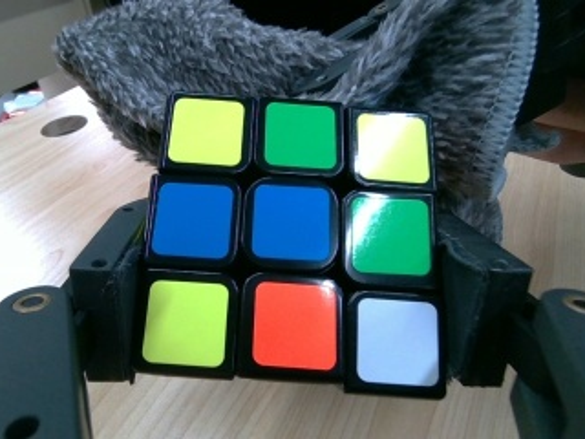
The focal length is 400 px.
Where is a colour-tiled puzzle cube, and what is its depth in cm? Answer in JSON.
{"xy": [293, 291], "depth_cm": 7.8}
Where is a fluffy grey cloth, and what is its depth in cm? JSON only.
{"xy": [443, 61], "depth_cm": 10.6}
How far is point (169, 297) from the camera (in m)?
0.079
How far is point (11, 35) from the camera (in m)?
1.487
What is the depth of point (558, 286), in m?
0.206
